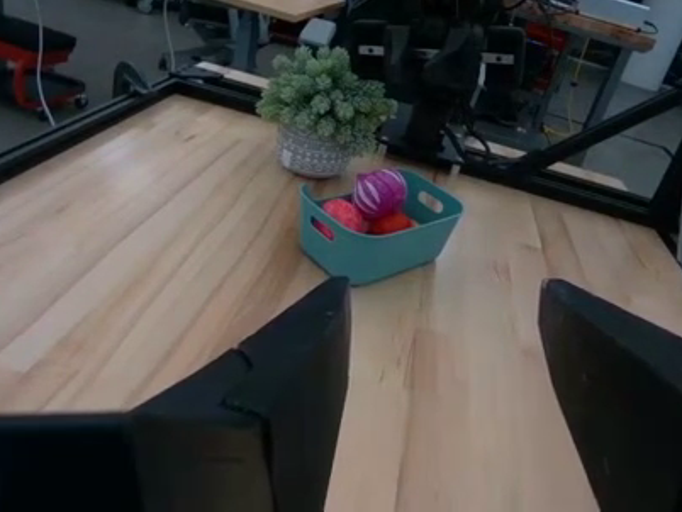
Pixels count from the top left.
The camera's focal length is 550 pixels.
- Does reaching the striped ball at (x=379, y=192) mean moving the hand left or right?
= left
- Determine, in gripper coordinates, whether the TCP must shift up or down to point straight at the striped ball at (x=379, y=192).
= down
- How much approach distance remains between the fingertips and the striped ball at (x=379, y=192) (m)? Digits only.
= 0.397
